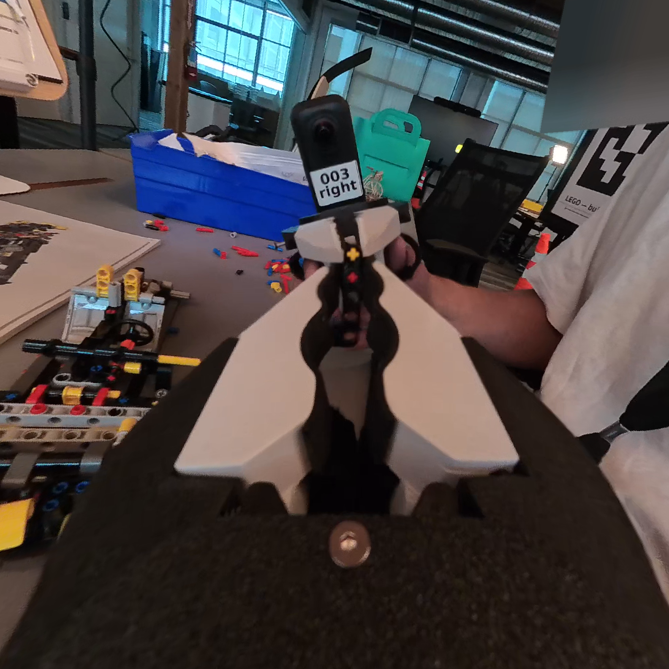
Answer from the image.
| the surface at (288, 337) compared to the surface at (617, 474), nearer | surface at (288, 337) |
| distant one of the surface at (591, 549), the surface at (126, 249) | surface at (126, 249) |
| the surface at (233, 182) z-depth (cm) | 49.4 |
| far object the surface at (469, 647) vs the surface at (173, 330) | surface at (173, 330) |
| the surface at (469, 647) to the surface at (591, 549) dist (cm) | 2.6 |
